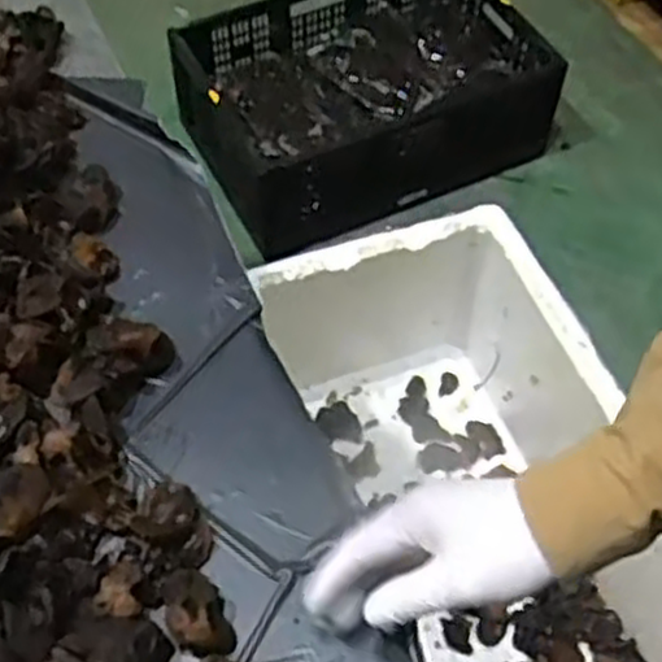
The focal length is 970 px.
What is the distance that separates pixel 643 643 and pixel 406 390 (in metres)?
0.400

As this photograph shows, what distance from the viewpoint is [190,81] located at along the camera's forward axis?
1705mm

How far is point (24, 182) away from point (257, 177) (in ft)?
3.149

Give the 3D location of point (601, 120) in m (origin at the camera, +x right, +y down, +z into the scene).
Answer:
(0.569, -0.443, 2.047)

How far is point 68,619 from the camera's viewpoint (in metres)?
0.529

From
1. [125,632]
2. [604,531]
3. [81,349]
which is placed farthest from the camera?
[81,349]

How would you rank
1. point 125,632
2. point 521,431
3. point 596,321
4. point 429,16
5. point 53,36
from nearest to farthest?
point 125,632 < point 53,36 < point 521,431 < point 596,321 < point 429,16

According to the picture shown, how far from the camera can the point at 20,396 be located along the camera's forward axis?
588 mm

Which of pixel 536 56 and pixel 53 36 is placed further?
pixel 536 56

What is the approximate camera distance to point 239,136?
1656 millimetres

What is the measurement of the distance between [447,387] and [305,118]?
2.472 feet

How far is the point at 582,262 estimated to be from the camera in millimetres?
1787

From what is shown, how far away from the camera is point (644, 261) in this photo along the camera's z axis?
1825 mm

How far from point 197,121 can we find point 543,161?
687mm

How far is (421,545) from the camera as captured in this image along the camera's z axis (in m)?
0.467

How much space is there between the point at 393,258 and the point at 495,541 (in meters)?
0.656

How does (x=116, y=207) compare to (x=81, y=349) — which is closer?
(x=81, y=349)

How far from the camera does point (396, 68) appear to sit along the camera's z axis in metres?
1.835

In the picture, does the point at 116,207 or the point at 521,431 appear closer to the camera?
the point at 116,207

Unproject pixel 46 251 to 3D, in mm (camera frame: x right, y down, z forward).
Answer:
(-196, -55, 666)

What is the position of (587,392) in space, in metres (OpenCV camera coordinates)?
(0.247, 0.060, 0.937)

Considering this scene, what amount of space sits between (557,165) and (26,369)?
1523 millimetres

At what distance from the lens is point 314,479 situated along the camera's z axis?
59.8 cm
